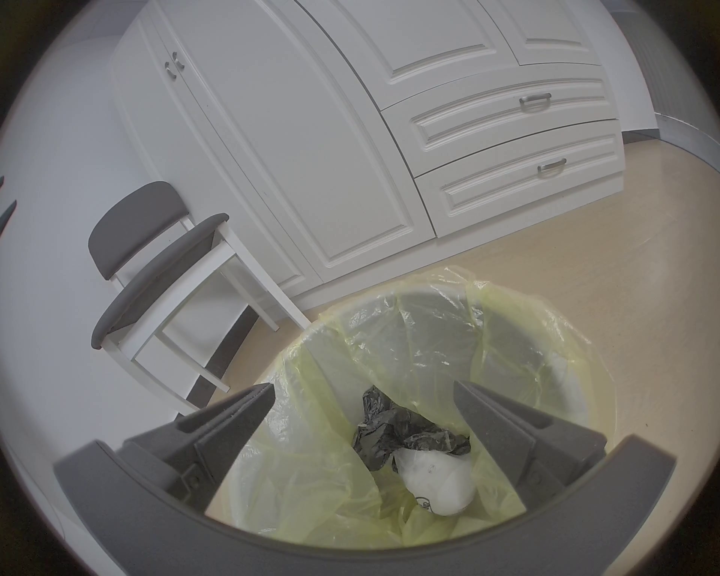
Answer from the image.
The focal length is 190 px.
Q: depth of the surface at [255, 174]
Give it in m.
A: Maybe 0.471 meters.
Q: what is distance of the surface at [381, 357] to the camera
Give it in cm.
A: Roughly 18.5 centimeters.
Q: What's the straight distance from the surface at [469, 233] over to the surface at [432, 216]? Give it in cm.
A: roughly 13.0 centimeters
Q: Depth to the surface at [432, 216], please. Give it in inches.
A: 19.5 inches, roughly.
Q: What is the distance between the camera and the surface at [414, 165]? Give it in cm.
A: 42.3 centimeters from the camera.
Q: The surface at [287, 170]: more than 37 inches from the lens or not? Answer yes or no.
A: No.
